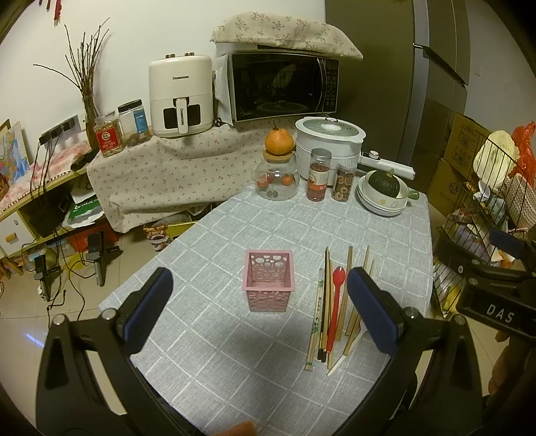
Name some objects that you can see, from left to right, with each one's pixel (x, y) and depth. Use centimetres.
glass jar: [107, 129], 51.2 cm
glass jar: [134, 124], 57.0 cm
white air fryer: [181, 92], 55.2 cm
black microwave oven: [263, 83], 59.0 cm
pink plastic basket: [268, 282], 39.3 cm
glass jar: [276, 177], 56.8 cm
orange pumpkin: [278, 141], 51.6 cm
wooden chopstick: [313, 344], 28.7 cm
glass jar: [320, 160], 51.2 cm
red spoon: [339, 274], 38.8 cm
wooden chopstick: [342, 315], 32.5 cm
glass jar: [344, 175], 54.3 cm
white electric pot: [344, 140], 51.6 cm
green pumpkin: [385, 182], 48.9 cm

